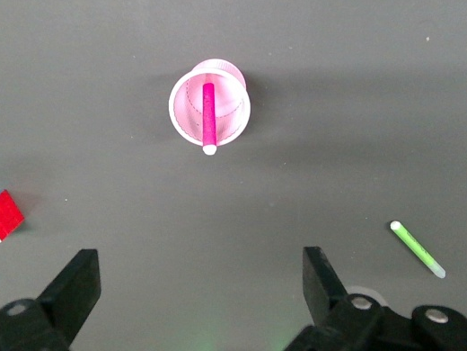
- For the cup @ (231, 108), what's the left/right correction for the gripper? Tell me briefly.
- Maybe 0.019 metres to the right.
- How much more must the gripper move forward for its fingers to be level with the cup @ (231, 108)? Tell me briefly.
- 0.324 metres along the approach axis.
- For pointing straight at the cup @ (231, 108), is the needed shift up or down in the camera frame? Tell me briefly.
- Up in the wrist-cam view.
